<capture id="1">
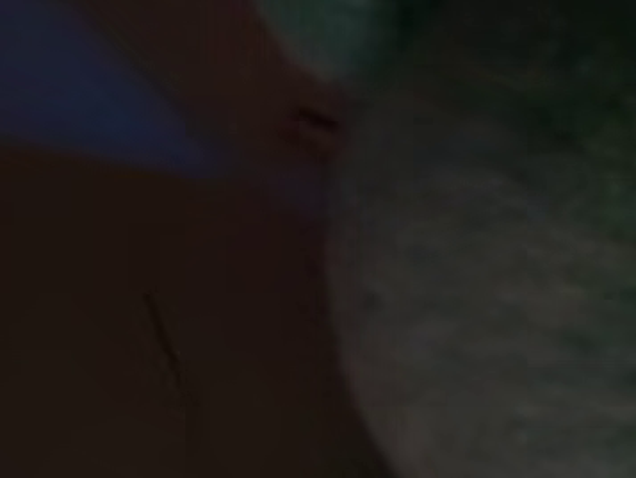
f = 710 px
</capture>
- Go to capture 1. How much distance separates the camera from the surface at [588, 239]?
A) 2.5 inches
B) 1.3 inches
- A
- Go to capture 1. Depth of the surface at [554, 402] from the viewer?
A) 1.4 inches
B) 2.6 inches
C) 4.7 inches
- B
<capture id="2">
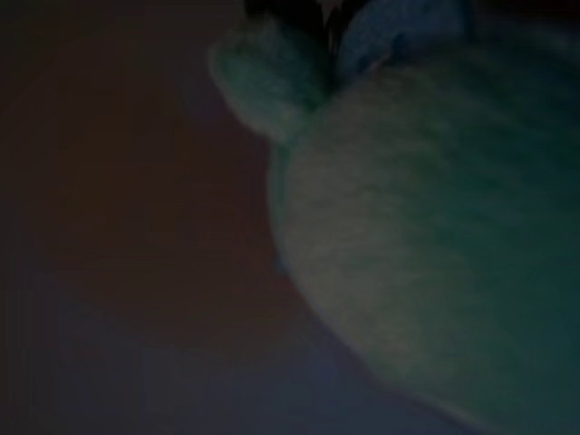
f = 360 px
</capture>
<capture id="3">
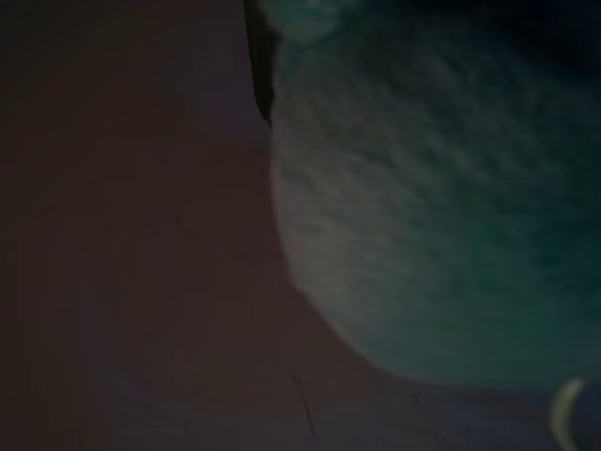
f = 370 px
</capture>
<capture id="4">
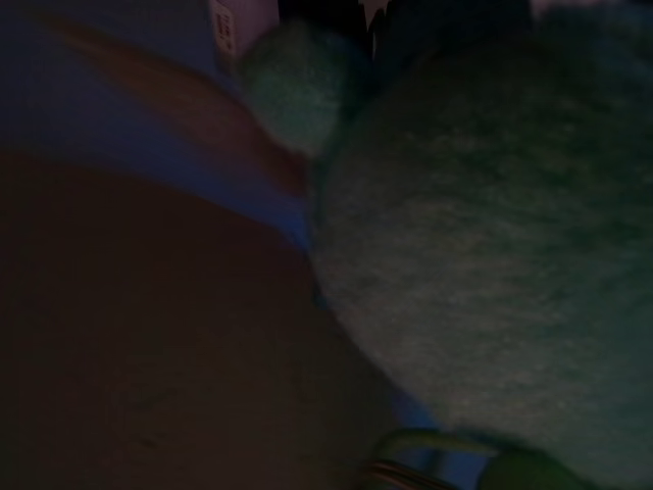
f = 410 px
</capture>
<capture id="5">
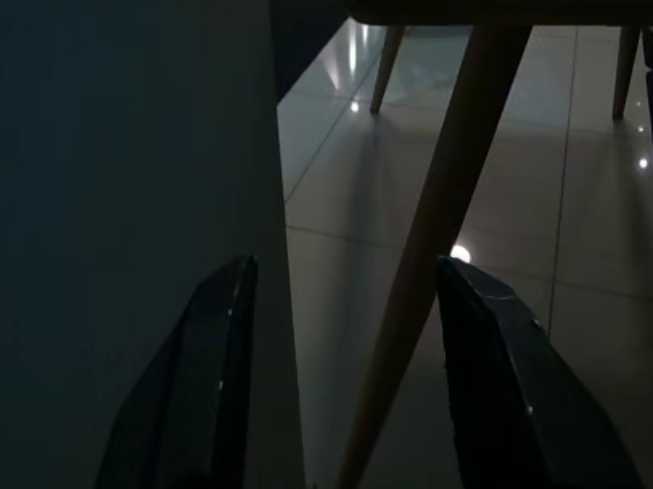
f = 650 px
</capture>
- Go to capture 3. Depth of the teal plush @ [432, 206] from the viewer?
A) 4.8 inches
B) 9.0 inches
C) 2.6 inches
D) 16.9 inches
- C
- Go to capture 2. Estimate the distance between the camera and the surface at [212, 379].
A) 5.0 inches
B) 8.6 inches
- A
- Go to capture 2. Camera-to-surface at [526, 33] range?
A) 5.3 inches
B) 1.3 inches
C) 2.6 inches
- C
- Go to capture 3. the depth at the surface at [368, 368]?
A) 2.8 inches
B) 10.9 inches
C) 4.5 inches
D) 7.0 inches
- C
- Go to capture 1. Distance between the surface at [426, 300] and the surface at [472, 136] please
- 0.7 inches
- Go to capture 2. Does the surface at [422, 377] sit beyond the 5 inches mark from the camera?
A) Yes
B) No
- B
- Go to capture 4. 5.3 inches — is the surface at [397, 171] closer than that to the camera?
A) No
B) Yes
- B
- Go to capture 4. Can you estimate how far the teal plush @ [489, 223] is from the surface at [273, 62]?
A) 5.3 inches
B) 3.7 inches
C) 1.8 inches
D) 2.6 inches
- C
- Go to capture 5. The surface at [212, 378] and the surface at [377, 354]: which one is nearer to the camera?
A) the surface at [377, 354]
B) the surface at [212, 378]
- B
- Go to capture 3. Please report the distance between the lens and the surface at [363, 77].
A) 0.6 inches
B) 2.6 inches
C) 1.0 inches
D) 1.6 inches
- B
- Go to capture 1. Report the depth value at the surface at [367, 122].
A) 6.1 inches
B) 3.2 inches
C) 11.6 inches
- B
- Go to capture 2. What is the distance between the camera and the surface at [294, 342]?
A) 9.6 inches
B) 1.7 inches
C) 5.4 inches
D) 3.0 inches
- C
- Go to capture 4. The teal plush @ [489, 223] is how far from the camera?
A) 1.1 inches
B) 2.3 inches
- B
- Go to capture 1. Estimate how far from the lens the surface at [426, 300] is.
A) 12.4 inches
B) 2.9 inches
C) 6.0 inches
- B
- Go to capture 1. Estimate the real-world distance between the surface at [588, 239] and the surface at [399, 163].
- 0.9 inches
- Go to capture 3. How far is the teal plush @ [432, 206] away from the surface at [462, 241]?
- 0.3 inches
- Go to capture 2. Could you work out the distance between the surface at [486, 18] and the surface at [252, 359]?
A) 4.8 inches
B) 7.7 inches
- A
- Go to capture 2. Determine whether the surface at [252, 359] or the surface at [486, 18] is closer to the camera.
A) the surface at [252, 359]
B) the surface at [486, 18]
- B
